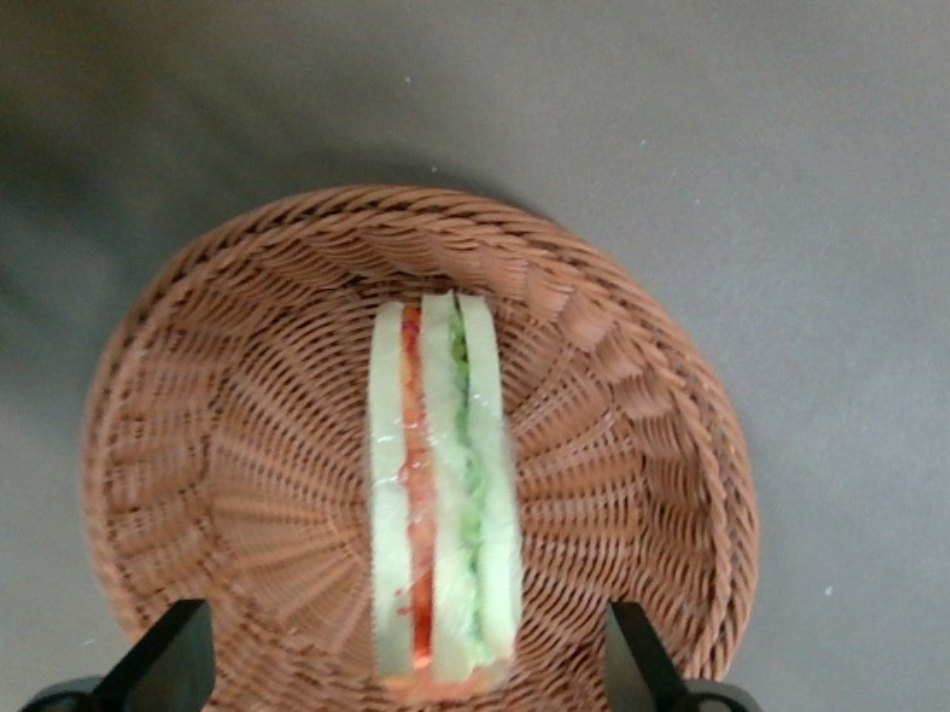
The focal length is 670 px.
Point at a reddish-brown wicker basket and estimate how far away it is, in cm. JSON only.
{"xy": [168, 441], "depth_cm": 31.8}
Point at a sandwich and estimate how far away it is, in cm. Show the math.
Pixel: (439, 493)
Edge pixels: (438, 294), (450, 699)
Apparent size = sqrt((450 - 438)^2 + (699 - 294)^2) = 405 px
Physical size ≈ 15.1 cm
Distance from the camera = focal length * physical size / apparent size = 670 * 15.1 / 405 = 25.0 cm
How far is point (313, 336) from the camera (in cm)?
30.5
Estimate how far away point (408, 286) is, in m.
0.293
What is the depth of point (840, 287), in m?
0.276
